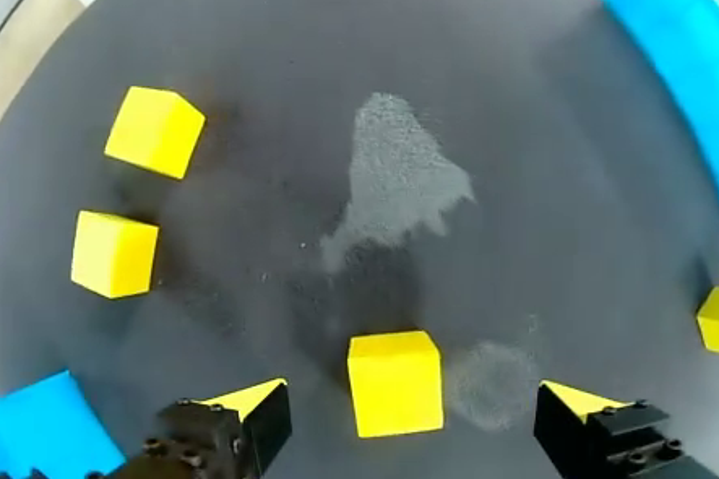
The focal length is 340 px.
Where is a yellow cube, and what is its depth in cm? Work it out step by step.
Location: (393, 367)
Edges: (351, 388), (440, 379)
Span in the image = √((440 - 351)² + (388 - 379)²) = 89 px
True span ≈ 2.9 cm
Depth = focal length · true span / span in the image = 340 · 2.9 / 89 = 11.1 cm
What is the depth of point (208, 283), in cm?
12.7
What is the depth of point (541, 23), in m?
0.142
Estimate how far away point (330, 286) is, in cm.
13.3
